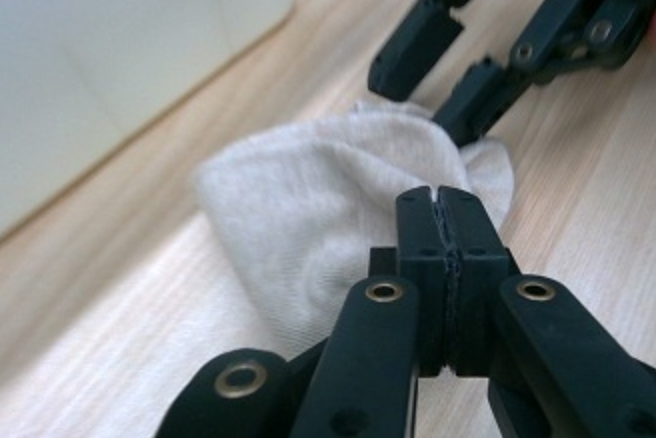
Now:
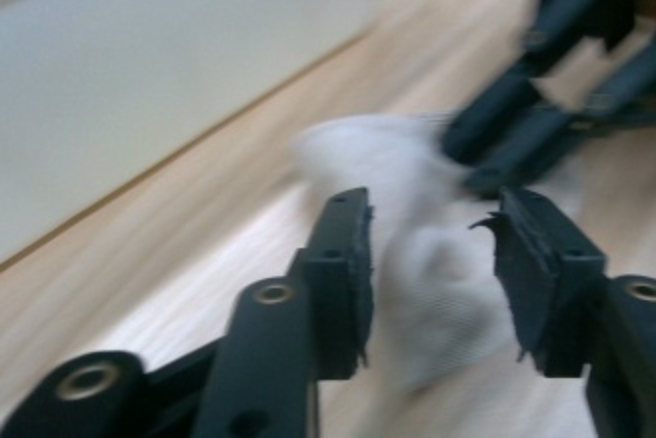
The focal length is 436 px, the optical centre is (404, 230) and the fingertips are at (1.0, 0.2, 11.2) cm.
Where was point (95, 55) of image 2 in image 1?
out of view
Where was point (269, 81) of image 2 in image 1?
[183, 84]
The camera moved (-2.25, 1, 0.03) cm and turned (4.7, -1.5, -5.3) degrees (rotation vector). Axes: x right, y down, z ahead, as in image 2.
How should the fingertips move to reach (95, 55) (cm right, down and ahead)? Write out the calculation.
In image 1: out of view, so can't triangulate
Estimated depth ≈ 11.8 cm
Right of the camera ≈ -8.5 cm
Down from the camera ≈ -4.8 cm
Offset = (right, down, depth) - fingertips = (-8.5, -4.8, 11.8) - (1.0, 0.2, 11.2) = (-9.5, -5.0, 0.6) cm
If I closed now, would that point be between the fingertips? no
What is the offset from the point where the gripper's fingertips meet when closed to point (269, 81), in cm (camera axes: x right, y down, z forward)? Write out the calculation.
In image 1: (183, 84)
Lens distortion: small
With the camera's turn undone = (183, 84) rotated by (-4.7, 1.5, 5.3) degrees = (215, 106)
Shift in x = 215 - 269 = -54 px
Pixels from centre = 215 - 404 = -189 px
Depth = (focal length * move right - pixels from centre * move ahead) / shift = (436 * (-2.25) - (-189) * 0.03) / (-54) = (-981 - (-5.67)) / (-54) = -975.33 / (-54) = 18.1 cm
Right of the camera = (x - centre x) * depth / focal length = (269 - 404) * 18.1 / 436 = -5.6 cm
Down from the camera = (y - centre y) * depth / focal length = (81 - 230) * 18.1 / 436 = -6.2 cm
Offset = (right, down, depth) - fingertips = (-5.6, -6.2, 18.1) - (1.0, 0.2, 11.2) = (-6.6, -6.4, 6.9) cm
If I closed now, would that point be between the fingertips? no
